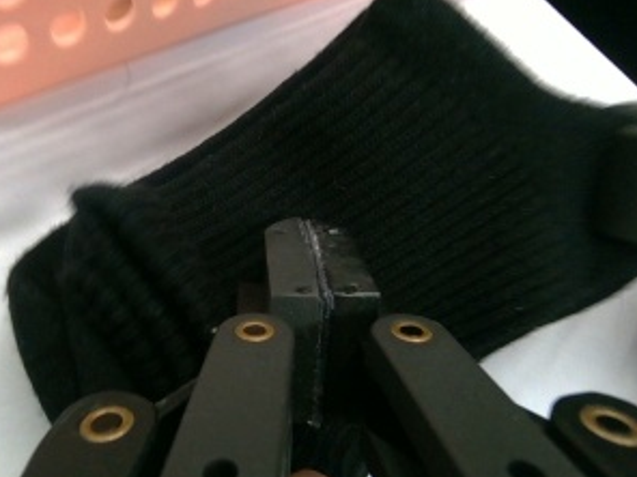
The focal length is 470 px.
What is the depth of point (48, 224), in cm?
11.0
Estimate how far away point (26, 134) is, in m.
0.12
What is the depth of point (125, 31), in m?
0.12
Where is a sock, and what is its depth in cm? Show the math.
Pixel: (409, 145)
Edges: (23, 365), (579, 106)
Size in the image = √((579 - 23)² + (365 - 106)²) = 613 px
True size ≈ 12.9 cm
Depth = focal length · true size / size in the image = 470 · 12.9 / 613 = 9.9 cm
